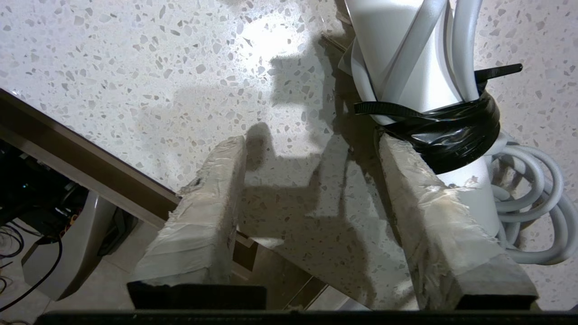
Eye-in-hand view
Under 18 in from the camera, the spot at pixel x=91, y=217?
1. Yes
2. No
2.
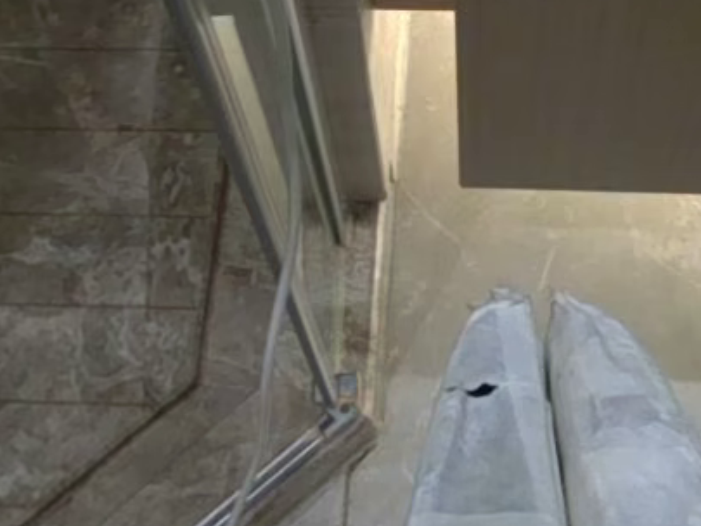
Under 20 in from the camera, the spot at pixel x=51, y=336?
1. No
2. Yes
1.
